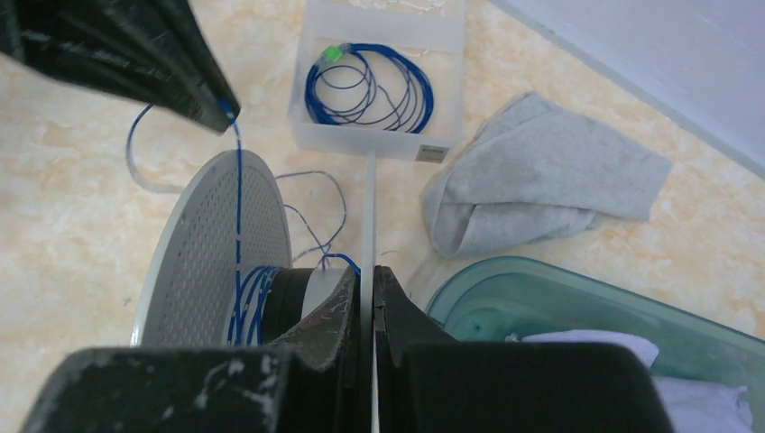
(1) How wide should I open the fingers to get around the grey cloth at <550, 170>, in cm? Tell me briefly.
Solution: Around 15.7 centimetres, I'd say.
